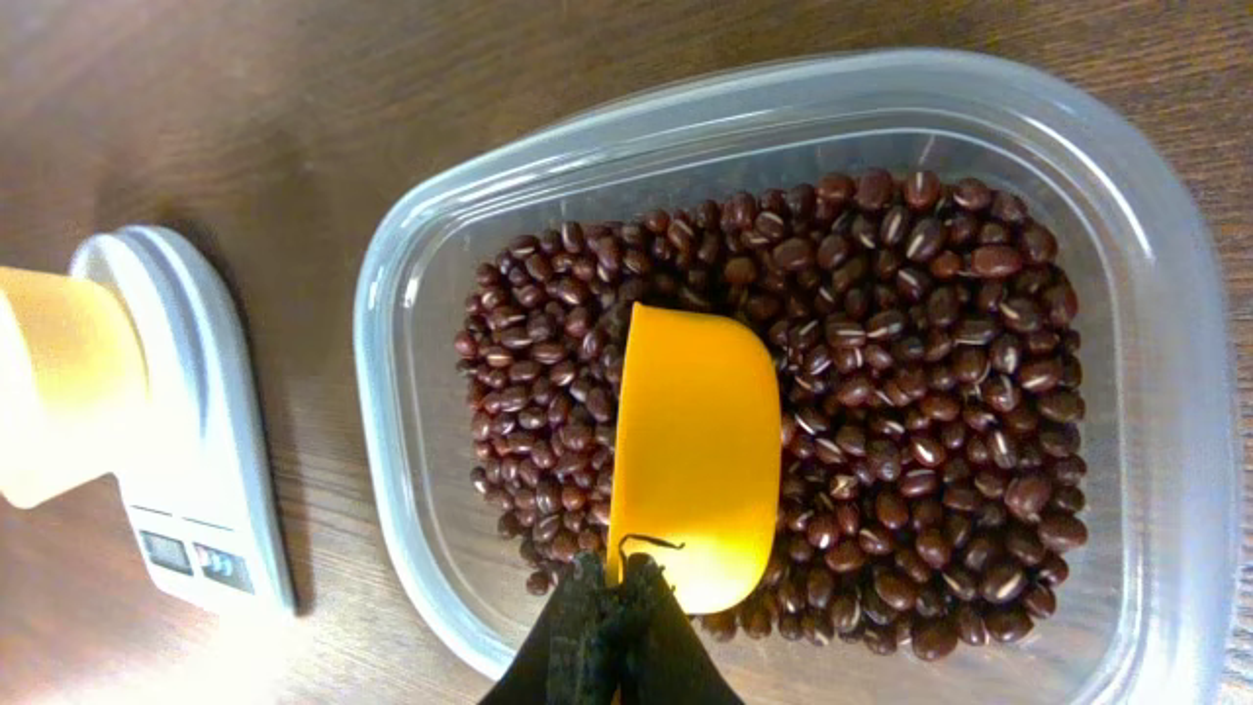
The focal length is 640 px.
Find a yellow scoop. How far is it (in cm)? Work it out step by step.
Position in the image: (697, 408)
Edges: (615, 454), (777, 466)
Size in the image = √((777 - 615)² + (466 - 454)²) = 162 px
Actual size ≈ 3.0 cm
Distance = focal length × actual size / size in the image = 640 × 3.0 / 162 = 11.9 cm
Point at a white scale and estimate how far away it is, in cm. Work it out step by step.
Position in the image: (202, 517)
Edges: (140, 228), (227, 612)
Size in the image = √((227 - 140)² + (612 - 228)²) = 394 px
Actual size ≈ 21.5 cm
Distance = focal length × actual size / size in the image = 640 × 21.5 / 394 = 34.9 cm
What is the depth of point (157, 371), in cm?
31.0
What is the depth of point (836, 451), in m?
0.128
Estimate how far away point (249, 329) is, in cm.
33.2
